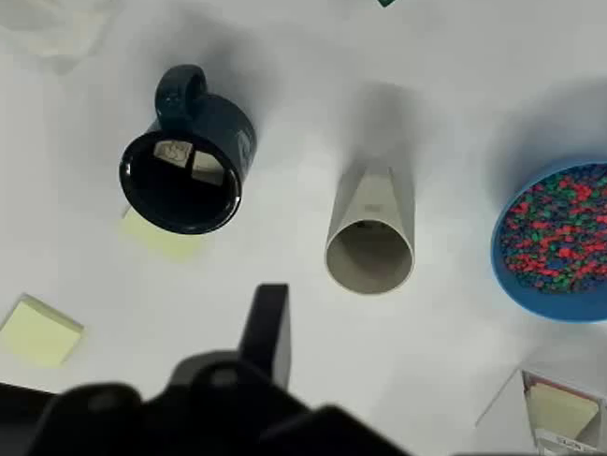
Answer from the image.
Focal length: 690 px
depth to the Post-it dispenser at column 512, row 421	75.5cm.
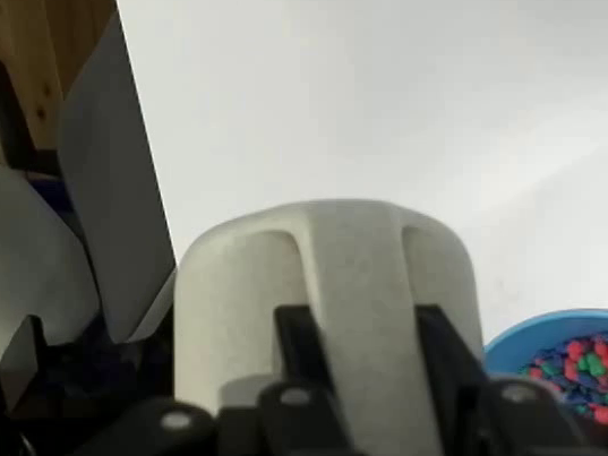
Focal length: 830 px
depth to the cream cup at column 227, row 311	16.5cm.
